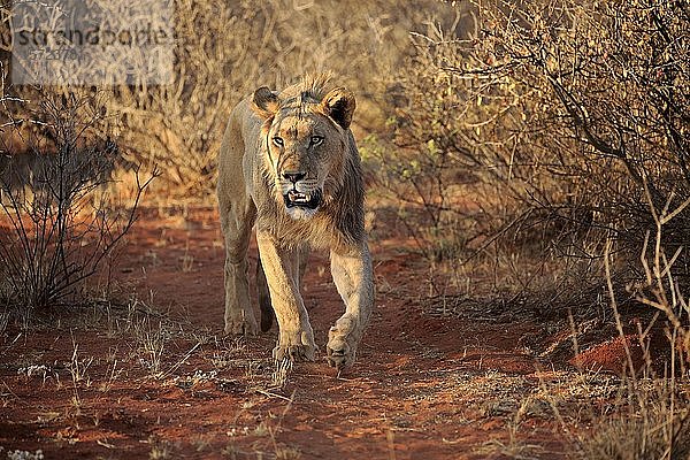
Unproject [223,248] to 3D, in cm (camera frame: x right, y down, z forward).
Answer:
(-122, 19, 2094)

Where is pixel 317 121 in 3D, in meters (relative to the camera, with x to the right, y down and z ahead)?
(-0.15, -0.60, 11.46)

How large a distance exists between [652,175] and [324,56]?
44.5 ft

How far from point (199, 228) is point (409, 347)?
10.2 meters

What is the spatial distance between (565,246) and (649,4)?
11.8 feet

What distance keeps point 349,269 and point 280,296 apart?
47 centimetres

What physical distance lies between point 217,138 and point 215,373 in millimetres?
14571

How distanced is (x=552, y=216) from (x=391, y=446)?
5379mm

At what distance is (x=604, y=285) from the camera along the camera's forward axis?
1264 centimetres

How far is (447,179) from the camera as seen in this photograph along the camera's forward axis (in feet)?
72.0

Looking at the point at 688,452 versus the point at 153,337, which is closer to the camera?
the point at 688,452

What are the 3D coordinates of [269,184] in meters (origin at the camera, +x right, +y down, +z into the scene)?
(-0.43, -0.26, 11.80)

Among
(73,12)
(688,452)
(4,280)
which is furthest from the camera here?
(73,12)

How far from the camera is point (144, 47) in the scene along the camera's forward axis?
917 inches

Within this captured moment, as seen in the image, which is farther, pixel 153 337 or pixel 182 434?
pixel 153 337

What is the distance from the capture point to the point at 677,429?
789cm

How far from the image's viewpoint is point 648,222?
11.8 meters

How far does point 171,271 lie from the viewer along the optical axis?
61.1 feet

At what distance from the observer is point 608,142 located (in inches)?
501

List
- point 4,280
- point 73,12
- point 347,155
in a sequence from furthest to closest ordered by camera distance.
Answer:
point 73,12
point 4,280
point 347,155

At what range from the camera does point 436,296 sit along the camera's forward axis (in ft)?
50.7

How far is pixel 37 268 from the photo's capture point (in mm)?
13695

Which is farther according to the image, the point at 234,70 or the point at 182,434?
the point at 234,70
